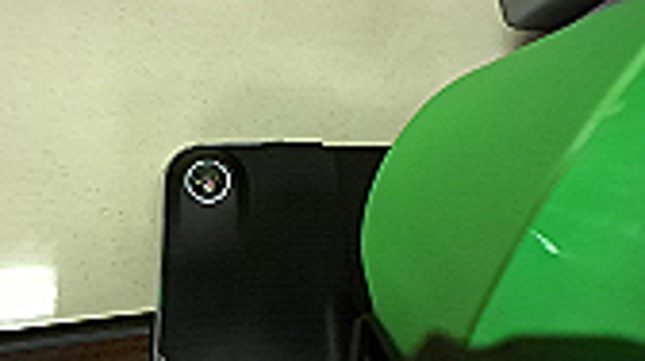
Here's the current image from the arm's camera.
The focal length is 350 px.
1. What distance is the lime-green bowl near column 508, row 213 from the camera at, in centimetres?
8.8 centimetres.
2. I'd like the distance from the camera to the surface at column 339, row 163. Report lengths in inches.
22.8 inches.
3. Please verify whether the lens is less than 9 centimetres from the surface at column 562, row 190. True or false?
False.
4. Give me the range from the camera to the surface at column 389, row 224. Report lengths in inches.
5.2 inches.
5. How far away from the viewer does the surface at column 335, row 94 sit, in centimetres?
83.8 centimetres.
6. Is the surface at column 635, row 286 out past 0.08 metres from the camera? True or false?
True.
